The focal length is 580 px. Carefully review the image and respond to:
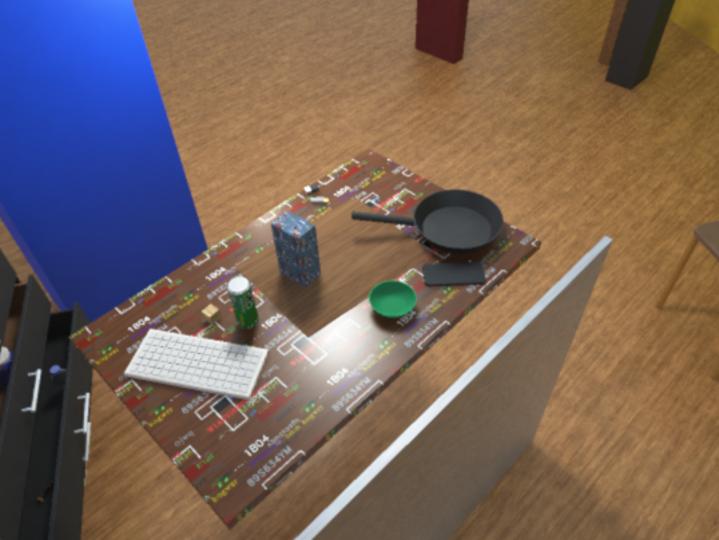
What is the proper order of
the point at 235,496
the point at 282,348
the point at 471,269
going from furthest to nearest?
the point at 471,269 > the point at 282,348 > the point at 235,496

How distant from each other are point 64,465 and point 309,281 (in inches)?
35.93

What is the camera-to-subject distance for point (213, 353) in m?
1.331

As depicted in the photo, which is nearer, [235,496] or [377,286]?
[235,496]

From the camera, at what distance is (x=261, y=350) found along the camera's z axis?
4.370ft

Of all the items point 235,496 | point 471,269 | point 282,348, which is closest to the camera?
point 235,496

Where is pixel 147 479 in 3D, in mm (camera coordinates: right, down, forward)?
(-774, 764, 2103)

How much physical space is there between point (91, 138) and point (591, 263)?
5.775ft

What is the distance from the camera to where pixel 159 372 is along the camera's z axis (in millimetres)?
1299

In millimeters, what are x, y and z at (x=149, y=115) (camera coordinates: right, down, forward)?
(-812, -595, 2259)

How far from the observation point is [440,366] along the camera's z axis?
2.406m

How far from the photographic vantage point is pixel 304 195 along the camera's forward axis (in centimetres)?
174.2

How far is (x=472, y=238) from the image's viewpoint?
5.204 feet

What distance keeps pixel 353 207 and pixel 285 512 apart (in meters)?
1.095

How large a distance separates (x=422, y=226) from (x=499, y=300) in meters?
1.146

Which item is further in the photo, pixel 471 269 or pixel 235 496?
pixel 471 269

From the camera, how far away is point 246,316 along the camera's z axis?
4.462 ft

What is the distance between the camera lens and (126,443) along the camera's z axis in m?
2.205

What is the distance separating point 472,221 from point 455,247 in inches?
6.56

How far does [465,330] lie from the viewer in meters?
2.532

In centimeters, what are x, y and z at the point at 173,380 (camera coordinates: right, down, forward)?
(-41.4, 24.5, 128.7)

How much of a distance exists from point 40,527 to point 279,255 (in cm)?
107.6
